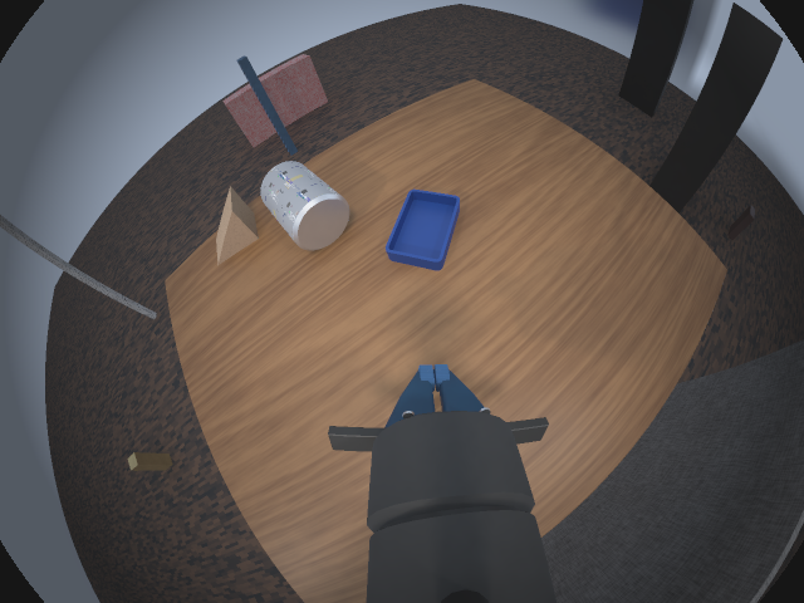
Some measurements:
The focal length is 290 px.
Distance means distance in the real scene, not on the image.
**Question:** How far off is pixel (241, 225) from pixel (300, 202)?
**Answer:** Around 12 centimetres

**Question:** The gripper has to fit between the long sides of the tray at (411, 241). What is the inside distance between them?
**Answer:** Around 6 centimetres

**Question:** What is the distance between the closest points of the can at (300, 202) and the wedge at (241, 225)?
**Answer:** Around 3 centimetres

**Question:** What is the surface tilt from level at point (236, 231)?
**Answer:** Around 90°

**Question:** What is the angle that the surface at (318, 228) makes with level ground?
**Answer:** Around 90°

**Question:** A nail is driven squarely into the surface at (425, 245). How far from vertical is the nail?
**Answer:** Around 0°

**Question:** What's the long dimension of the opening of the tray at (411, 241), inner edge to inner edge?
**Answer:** Around 9 centimetres

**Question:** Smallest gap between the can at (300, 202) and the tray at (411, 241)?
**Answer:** Around 6 centimetres

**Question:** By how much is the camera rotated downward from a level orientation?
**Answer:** Around 66°

